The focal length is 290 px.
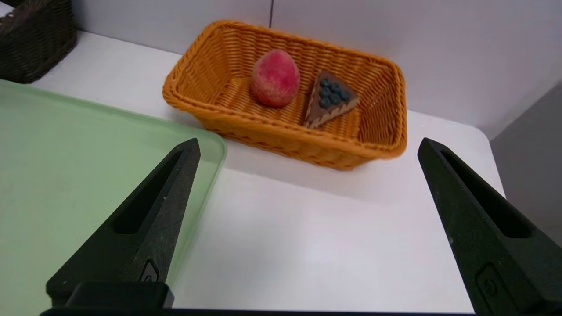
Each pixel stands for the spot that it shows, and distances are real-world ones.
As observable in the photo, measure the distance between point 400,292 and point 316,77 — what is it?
0.986ft

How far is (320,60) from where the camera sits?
43.9cm

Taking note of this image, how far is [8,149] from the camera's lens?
0.35 meters

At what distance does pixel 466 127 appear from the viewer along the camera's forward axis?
49.8 centimetres

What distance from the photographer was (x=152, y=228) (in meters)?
0.07

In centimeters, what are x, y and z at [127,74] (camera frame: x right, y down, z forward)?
(-25.5, -14.0, 46.5)

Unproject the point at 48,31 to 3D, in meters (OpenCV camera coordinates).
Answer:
(-0.348, -0.190, 0.418)

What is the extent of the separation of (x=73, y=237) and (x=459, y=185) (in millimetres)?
360

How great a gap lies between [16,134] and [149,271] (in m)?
0.43

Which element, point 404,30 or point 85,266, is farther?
point 404,30

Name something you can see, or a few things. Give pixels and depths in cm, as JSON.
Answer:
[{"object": "orange basket", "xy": [285, 140], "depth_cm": 35.7}]

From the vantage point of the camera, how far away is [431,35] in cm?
39.6

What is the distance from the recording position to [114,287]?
0.185 ft

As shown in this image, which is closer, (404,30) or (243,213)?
(243,213)

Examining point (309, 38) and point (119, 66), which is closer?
point (309, 38)

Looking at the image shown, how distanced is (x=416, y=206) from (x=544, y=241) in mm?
339

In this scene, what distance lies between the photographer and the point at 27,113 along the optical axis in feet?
1.27

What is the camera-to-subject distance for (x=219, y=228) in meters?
0.33
